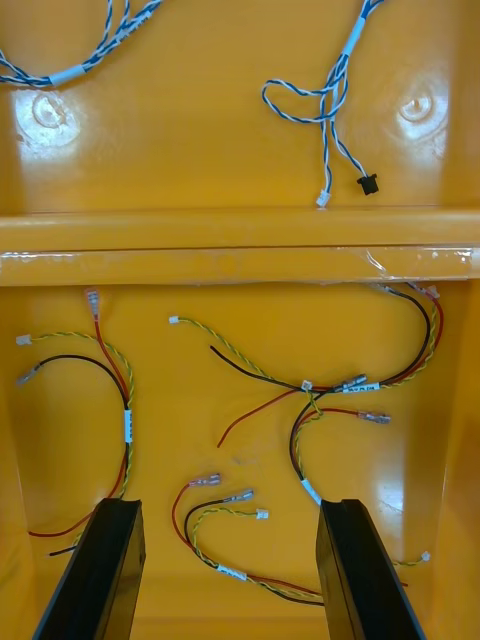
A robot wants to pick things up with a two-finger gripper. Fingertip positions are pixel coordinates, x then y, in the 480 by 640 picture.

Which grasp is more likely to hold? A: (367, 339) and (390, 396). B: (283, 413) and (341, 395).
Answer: B

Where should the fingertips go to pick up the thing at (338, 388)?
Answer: [[306, 371], [323, 423]]

